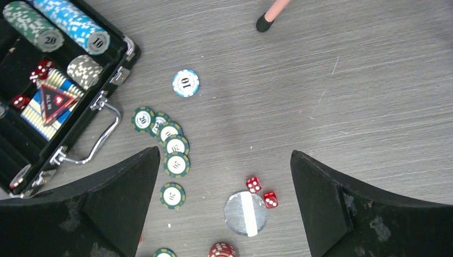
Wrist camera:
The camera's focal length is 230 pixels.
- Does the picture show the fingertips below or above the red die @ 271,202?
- Above.
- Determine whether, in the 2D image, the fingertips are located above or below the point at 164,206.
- Above.
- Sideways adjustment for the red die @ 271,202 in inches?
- Right: 2.5 inches.
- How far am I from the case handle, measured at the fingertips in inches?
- 10.3 inches.
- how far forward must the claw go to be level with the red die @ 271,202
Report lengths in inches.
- 1.7 inches.
